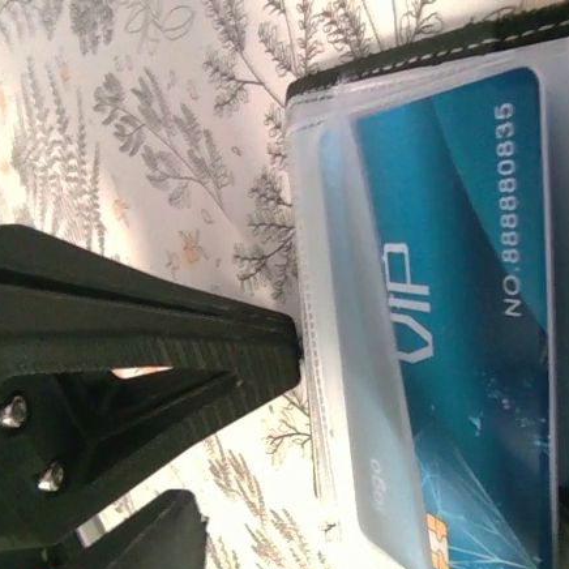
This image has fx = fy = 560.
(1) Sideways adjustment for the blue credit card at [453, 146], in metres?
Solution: 0.011 to the right
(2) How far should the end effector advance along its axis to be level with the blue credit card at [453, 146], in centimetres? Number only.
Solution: 1.0
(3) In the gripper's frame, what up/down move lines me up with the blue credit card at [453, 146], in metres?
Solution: 0.060 up
